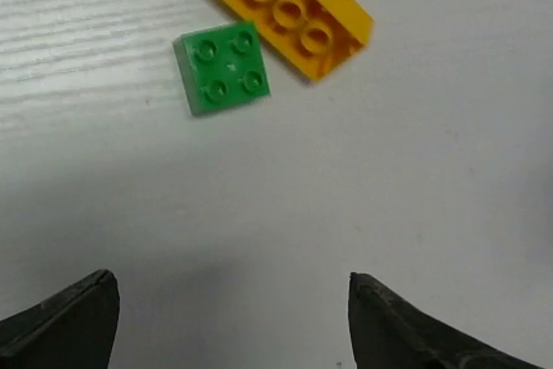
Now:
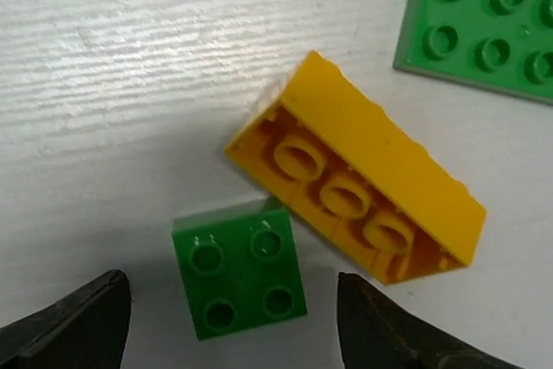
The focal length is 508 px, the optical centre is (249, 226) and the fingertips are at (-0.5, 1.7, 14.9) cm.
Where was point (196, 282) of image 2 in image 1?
[201, 67]
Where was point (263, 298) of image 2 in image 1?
[244, 77]
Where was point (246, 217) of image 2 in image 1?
[230, 24]
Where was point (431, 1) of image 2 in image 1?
out of view
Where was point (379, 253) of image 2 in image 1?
[312, 56]
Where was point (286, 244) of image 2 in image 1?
[256, 44]
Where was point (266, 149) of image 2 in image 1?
out of view
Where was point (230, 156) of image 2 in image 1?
out of view
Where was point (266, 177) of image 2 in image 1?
[237, 5]
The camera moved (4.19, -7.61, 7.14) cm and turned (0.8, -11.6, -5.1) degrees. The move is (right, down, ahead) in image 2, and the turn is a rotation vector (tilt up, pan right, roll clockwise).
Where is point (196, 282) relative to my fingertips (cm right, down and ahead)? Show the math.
In image 1: (201, 67)
Lens distortion: small
Without the rotation = (201, 67) rotated by (-0.8, 11.6, 5.1) degrees = (318, 75)
Shift in y = 75 - 282 = -207 px
Pixels from centre = 75 - 226 = -151 px
Depth = (focal length * move down - pixels from centre * move ahead) / shift = (508 * (-7.61) - (-151) * 7.14) / (-207) = (-3865.88 - (-1078.14)) / (-207) = -2787.74 / (-207) = 13.5 cm
Right of the camera = (x - centre x) * depth / focal length = (196 - 249) * 13.5 / 508 = -1.4 cm
Down from the camera = (y - centre y) * depth / focal length = (282 - 226) * 13.5 / 508 = 1.5 cm
From the fingertips = (right, down, depth) - fingertips = (-1.4, 1.5, 13.5) - (-0.5, 1.7, 14.9) = (-0.9, -0.2, -1.4) cm
Between the fingers? maybe
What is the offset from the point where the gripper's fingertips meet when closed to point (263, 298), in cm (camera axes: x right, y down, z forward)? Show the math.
In image 1: (244, 77)
Lens distortion: small
Without the rotation = (244, 77) rotated by (-0.8, 11.6, 5.1) degrees = (361, 86)
Shift in y = 86 - 298 = -212 px
Pixels from centre = 86 - 226 = -140 px
Depth = (focal length * move down - pixels from centre * move ahead) / shift = (508 * (-7.61) - (-140) * 7.14) / (-212) = (-3865.88 - (-999.6)) / (-212) = -2866.28 / (-212) = 13.5 cm
Right of the camera = (x - centre x) * depth / focal length = (263 - 249) * 13.5 / 508 = 0.4 cm
Down from the camera = (y - centre y) * depth / focal length = (298 - 226) * 13.5 / 508 = 1.9 cm
From the fingertips = (right, down, depth) - fingertips = (0.4, 1.9, 13.5) - (-0.5, 1.7, 14.9) = (0.9, 0.2, -1.4) cm
Between the fingers? yes
